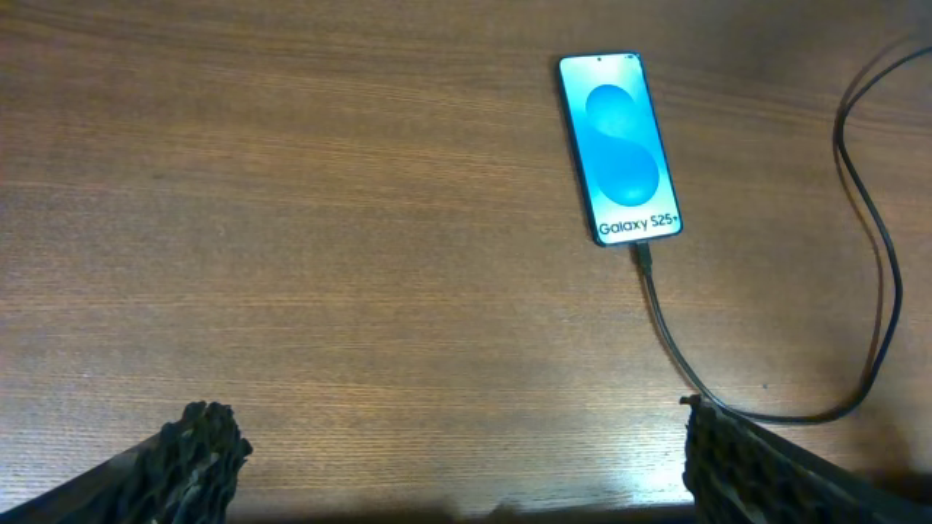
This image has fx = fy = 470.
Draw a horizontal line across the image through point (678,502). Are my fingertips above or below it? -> Above
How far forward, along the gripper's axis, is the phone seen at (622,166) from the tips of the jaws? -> About 0.298 metres
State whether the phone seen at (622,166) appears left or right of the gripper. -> Right
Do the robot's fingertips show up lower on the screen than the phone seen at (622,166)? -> Yes
